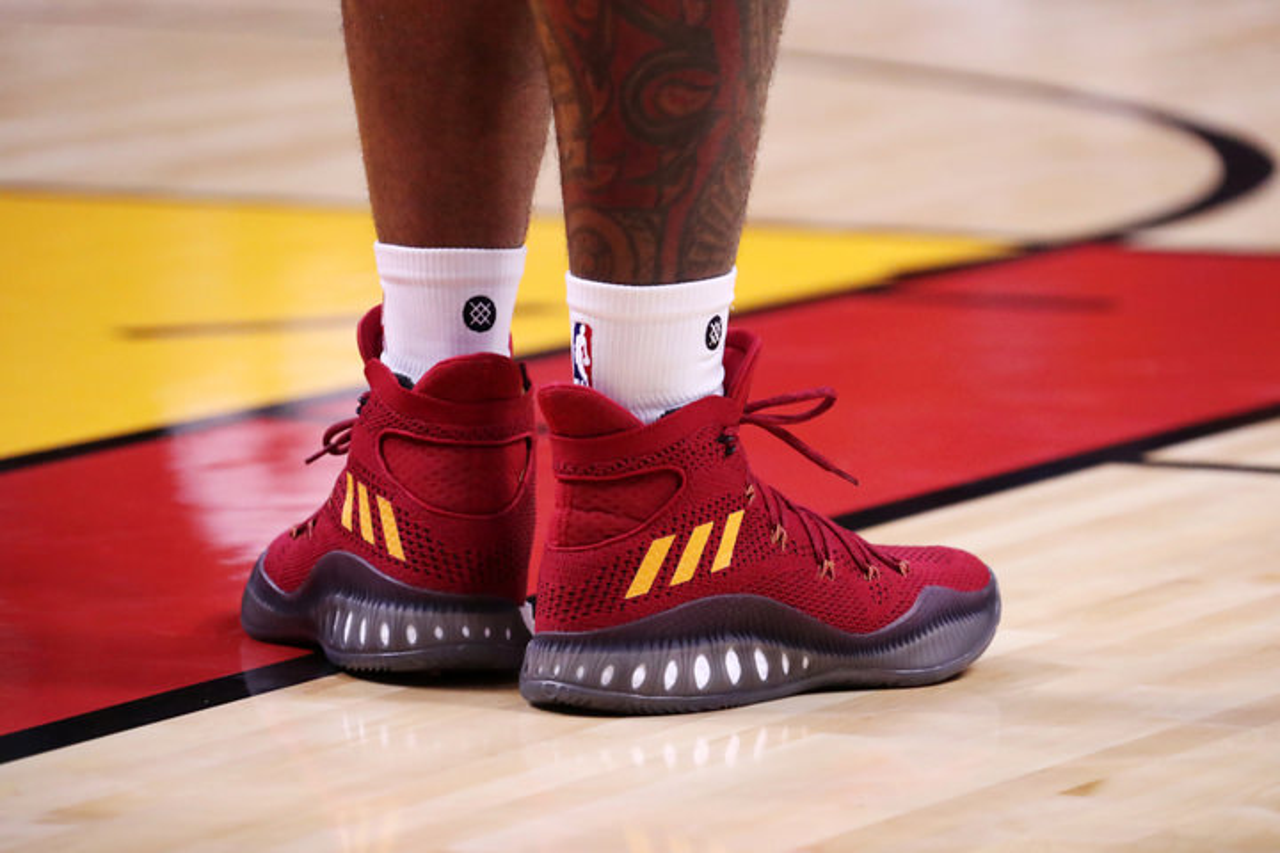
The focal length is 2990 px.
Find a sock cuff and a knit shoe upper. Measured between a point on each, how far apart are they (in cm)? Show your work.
Sock cuff: at (649, 299), depth ≈ 185.1 cm
Knit shoe upper: at (724, 562), depth ≈ 188.6 cm
Offset across the image ≈ 17.1 cm
Depth offset = 188.6 - 185.1 = 3.5 cm
Straight-line distance = √(offset across the image² + depth offset²) = √(17.1² + 3.5²) = 17.5 cm
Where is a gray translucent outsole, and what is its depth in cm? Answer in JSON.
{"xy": [752, 653], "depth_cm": 189.1}
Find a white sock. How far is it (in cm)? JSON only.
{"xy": [651, 340], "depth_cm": 185.8}
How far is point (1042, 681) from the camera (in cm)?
192.3
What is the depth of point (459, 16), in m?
1.945
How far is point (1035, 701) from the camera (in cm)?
188.3
